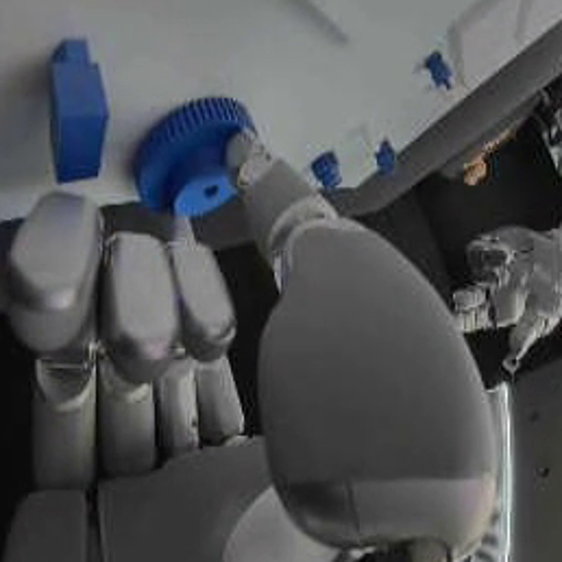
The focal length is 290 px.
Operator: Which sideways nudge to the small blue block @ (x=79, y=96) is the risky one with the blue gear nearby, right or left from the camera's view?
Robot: right
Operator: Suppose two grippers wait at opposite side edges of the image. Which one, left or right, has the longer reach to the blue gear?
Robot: right
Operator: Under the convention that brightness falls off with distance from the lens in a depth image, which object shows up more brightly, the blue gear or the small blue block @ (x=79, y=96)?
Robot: the small blue block
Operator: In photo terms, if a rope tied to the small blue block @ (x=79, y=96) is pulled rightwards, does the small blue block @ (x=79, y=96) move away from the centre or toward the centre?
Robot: toward the centre
